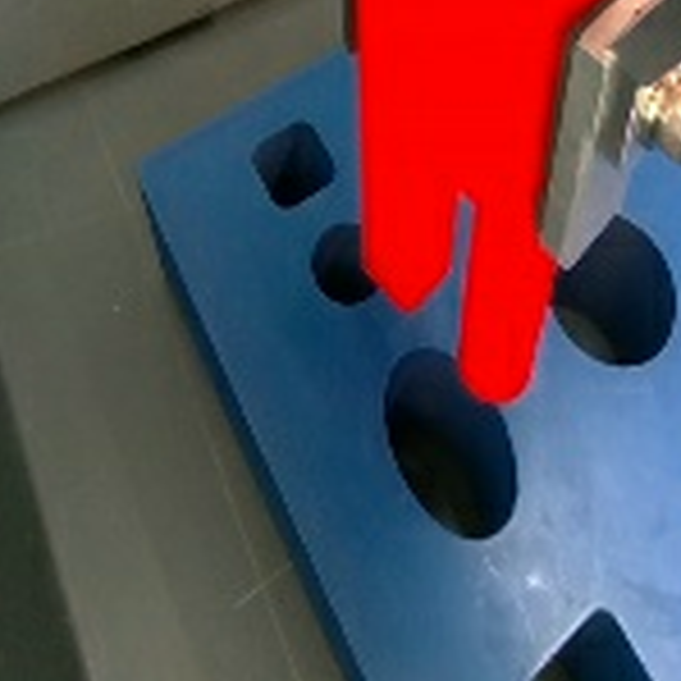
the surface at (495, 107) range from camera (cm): 12.5
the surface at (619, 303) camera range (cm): 25.0
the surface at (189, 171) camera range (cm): 23.0
